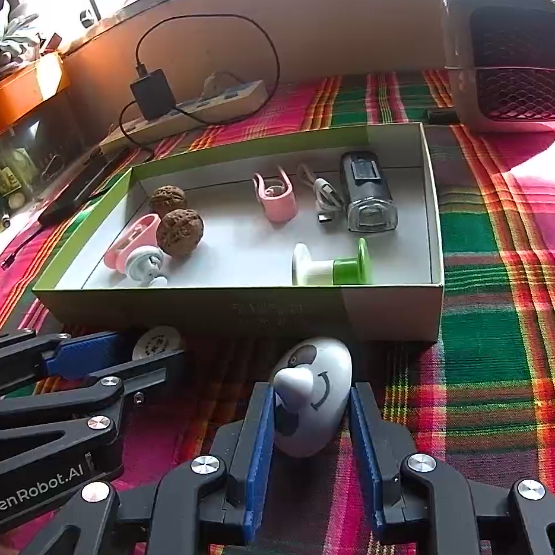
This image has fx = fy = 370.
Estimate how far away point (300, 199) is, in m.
0.239
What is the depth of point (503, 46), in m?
0.194
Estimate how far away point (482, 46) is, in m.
0.198
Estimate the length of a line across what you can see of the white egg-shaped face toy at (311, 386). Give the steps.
True span ≈ 4.1 cm
Edges: (309, 339), (316, 452)
Apparent span = √((316 − 309)² + (452 − 339)²) = 113 px
